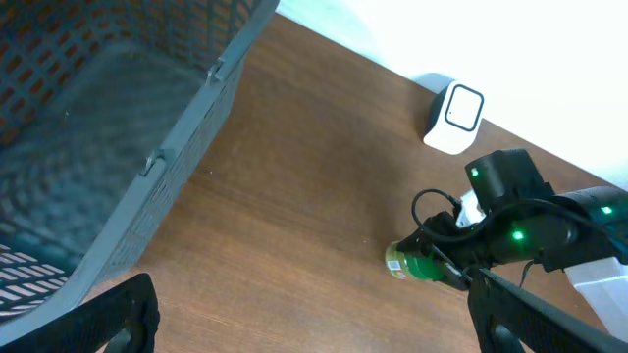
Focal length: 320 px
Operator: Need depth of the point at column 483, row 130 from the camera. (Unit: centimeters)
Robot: Roughly 74.9cm from the viewpoint.
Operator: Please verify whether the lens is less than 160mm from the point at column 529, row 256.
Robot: No
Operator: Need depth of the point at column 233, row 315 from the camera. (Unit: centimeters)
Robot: Depth: 48.9cm.
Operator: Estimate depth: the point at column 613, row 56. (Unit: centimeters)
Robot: Maybe 55.1cm.
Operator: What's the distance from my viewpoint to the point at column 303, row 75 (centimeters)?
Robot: I'd say 66.0cm.
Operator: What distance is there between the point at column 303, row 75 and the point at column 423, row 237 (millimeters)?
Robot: I get 402mm.
